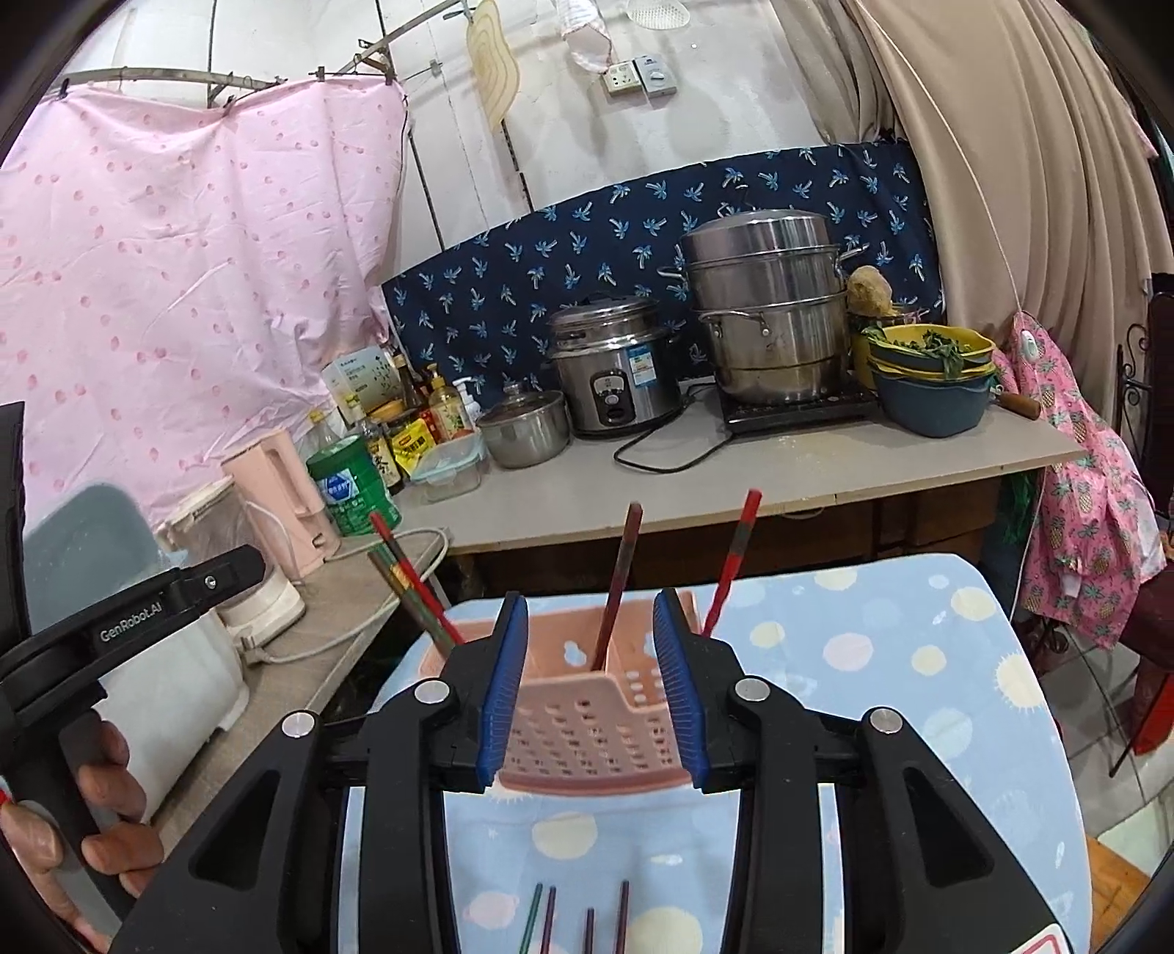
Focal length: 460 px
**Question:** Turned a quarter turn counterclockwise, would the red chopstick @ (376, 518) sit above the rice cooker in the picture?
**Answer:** no

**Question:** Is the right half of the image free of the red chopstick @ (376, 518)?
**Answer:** yes

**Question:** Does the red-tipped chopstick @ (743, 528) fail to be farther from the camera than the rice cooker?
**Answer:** yes

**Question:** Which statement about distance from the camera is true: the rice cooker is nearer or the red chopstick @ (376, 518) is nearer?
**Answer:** the red chopstick is nearer

